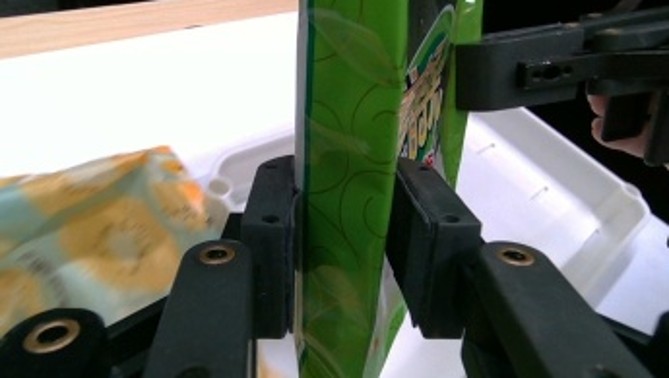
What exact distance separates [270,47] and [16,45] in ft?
0.743

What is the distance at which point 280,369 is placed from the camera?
212 millimetres

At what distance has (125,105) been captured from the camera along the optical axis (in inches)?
12.56

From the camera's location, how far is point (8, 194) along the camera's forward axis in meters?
0.132

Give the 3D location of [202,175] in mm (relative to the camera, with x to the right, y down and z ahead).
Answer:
(-95, -10, 298)

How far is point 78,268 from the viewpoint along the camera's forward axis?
15.0cm

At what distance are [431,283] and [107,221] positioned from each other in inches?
5.74

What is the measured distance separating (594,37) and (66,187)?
0.185 m

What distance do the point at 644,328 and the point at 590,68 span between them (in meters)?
0.269

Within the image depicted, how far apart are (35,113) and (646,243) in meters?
0.509

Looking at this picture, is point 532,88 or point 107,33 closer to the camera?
point 532,88

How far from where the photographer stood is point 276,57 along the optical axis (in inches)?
16.69

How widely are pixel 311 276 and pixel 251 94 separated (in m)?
0.309

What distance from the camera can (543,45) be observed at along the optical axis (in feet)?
0.464

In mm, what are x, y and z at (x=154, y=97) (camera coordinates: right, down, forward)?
(-147, -74, 335)

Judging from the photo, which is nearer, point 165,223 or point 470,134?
point 165,223

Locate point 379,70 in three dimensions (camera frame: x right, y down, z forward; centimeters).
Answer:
(0.8, -2.1, 7.7)

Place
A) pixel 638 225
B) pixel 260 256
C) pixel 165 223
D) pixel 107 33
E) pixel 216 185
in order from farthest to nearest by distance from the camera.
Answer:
pixel 107 33 > pixel 638 225 > pixel 216 185 > pixel 165 223 > pixel 260 256

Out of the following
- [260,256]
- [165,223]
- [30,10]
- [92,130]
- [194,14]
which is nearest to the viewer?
[260,256]

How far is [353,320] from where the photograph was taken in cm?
9.4

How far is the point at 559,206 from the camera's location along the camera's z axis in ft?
1.277

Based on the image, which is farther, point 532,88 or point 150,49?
point 150,49

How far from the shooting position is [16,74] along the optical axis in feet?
1.012
